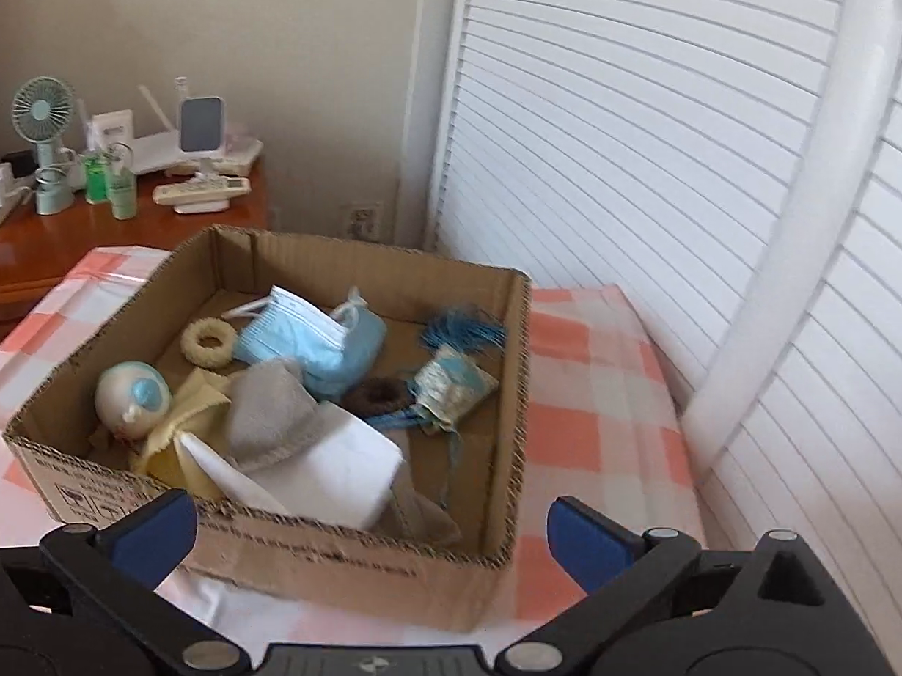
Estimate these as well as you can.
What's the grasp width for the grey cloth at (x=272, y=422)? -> ~5.3 centimeters
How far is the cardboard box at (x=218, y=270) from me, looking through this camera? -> ~43.8 centimeters
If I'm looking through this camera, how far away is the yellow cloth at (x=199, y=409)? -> ~29.8 centimeters
